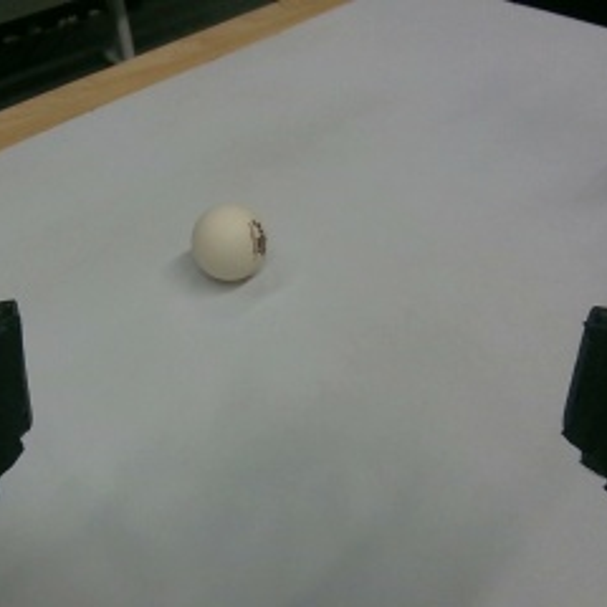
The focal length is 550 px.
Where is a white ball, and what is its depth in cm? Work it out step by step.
Location: (228, 231)
Opposite edges: (193, 242), (266, 242)
Size in pixels = 266 − 193 = 73 px
Physical size ≈ 3.7 cm
Distance from the camera = focal length × physical size / size in pixels = 550 × 3.7 / 73 = 27.9 cm
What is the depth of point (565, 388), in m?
0.246
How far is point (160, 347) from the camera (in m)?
0.272
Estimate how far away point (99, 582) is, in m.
0.200
